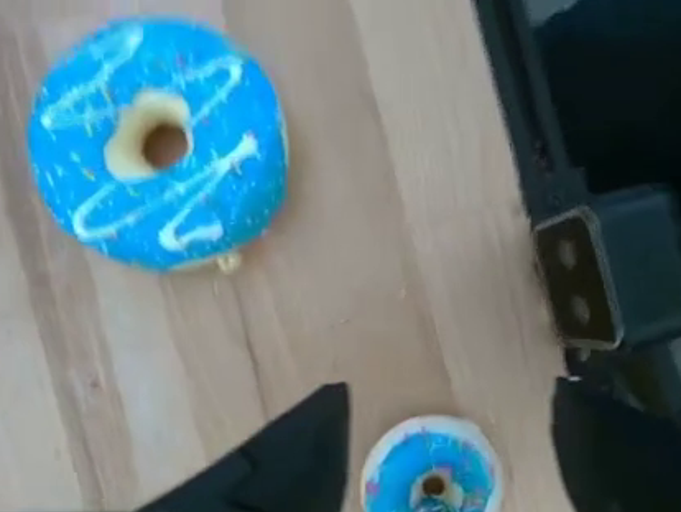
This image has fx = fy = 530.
- What is the projected distance from the fingertips to the tiny blue donut at [431, 486] along the approach direction? Tell me briefly.
- 46 mm in the pointing direction.
- Do I correct left or right to get aligned with the larger blue donut at [157, 144]? Tell me briefly.
- left
- Along the gripper's pointing direction, how far is the fingertip plane from the larger blue donut at [157, 144]? Tell me briefly.
- Around 77 mm to go.
- Check whether the end effector's approach axis comes within 50 mm of the tiny blue donut at [431, 486]. Reply YES or NO.
- NO
